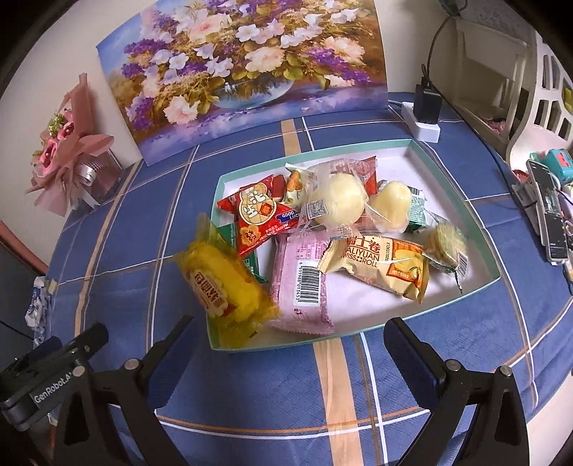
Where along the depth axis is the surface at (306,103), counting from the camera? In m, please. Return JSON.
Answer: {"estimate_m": 0.372}
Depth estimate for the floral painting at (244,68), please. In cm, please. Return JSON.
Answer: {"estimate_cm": 30.8}
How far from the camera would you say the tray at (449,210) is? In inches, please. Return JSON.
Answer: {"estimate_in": 8.5}
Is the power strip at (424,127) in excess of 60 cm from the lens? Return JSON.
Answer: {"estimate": false}
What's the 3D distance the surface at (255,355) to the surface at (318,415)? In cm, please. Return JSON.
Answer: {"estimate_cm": 8.3}
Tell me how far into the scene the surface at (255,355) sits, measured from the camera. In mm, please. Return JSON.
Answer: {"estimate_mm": 189}
